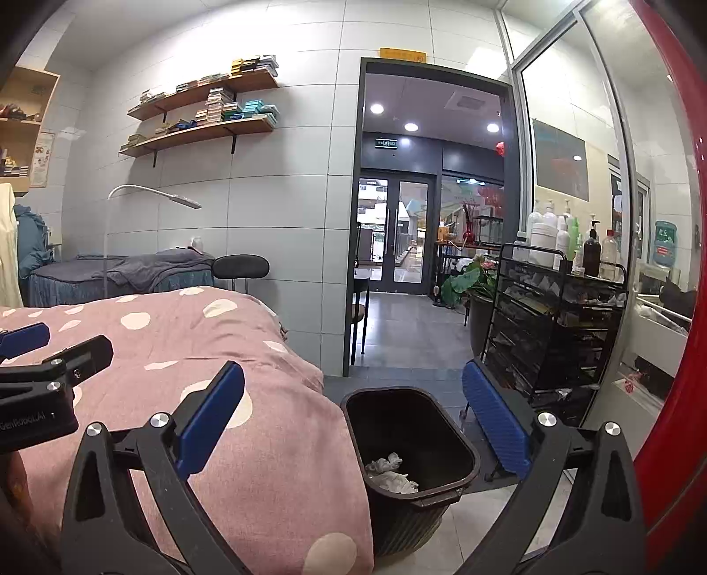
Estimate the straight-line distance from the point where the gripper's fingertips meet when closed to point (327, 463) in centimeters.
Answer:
16.0

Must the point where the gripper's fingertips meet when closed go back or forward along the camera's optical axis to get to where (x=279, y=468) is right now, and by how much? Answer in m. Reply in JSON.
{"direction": "forward", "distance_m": 0.045}

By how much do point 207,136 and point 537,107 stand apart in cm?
208.7

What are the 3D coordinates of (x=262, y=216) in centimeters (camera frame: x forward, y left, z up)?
(143.4, 52.1, 39.8)

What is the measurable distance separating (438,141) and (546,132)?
10.358 feet

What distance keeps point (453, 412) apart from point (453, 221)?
3718mm

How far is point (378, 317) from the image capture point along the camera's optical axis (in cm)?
331.0

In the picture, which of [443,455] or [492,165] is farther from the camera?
[492,165]

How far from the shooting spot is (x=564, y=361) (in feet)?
2.13

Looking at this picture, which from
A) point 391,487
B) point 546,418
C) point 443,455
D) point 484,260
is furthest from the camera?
point 484,260

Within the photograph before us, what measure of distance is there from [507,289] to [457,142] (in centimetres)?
401.2

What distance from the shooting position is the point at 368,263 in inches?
180.79

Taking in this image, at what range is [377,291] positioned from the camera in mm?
4671

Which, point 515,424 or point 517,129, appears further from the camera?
point 517,129

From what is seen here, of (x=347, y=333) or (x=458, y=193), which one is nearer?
(x=347, y=333)

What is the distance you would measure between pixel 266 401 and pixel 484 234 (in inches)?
184.39

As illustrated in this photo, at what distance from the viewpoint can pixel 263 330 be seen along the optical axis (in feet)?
1.39

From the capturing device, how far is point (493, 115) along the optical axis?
2.74 m

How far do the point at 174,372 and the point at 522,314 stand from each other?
1.03 meters

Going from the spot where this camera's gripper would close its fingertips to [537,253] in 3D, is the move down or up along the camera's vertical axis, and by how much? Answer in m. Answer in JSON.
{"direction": "up", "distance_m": 0.156}

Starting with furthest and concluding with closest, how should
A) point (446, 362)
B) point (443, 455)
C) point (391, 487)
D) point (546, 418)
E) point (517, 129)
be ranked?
point (446, 362), point (517, 129), point (391, 487), point (443, 455), point (546, 418)

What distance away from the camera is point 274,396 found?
0.808 feet

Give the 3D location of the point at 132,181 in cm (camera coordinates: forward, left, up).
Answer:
(141.9, 167.1, 79.2)

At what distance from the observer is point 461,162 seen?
4.06 m

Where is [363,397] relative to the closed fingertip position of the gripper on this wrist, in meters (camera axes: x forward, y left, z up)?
(0.429, -0.016, -0.203)

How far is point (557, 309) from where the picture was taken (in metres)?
0.63

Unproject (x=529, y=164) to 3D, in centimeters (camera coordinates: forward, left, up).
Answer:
(125.8, -103.4, 72.6)
